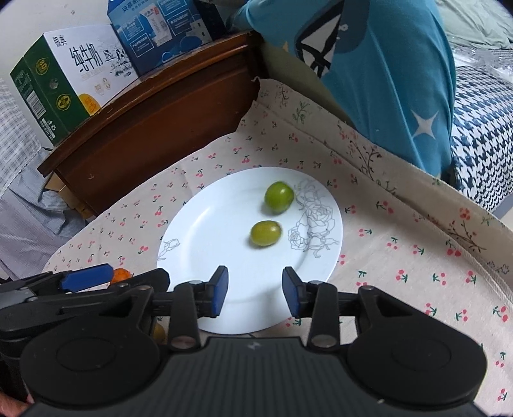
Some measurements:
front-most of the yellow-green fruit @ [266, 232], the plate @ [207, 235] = yellow-green fruit
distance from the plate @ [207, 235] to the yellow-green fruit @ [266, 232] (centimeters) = 8.2
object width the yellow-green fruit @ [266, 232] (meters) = 0.030
